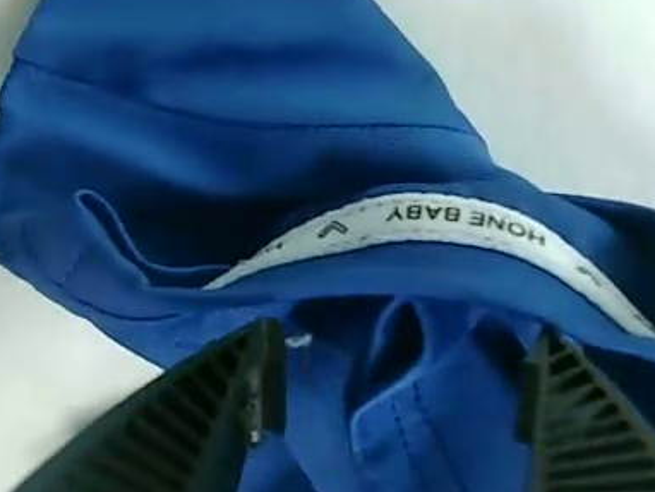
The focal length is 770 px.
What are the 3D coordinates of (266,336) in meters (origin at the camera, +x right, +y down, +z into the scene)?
(-0.010, 0.015, 0.125)

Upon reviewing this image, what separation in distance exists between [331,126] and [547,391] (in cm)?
7.1

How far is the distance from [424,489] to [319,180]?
67 millimetres

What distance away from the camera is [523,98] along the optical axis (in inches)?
6.97

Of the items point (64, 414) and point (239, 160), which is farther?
point (64, 414)

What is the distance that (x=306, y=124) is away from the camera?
0.156 metres

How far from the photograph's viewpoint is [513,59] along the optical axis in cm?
17.4

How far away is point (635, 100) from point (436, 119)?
5.5cm

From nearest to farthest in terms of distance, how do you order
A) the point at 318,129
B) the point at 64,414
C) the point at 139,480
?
the point at 139,480 → the point at 318,129 → the point at 64,414

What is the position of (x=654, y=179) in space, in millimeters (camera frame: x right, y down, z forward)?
(78, -16, 185)

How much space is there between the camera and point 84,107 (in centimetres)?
15.4

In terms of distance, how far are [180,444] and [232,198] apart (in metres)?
0.066

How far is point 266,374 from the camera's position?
0.404 ft

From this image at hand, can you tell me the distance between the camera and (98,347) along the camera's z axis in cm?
18.5

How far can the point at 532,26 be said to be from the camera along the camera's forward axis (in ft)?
0.567

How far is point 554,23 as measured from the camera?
0.567 feet

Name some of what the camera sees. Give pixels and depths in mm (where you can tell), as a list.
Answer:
- white neck label [432,222]
- blue shirt [228,64]: 158 mm
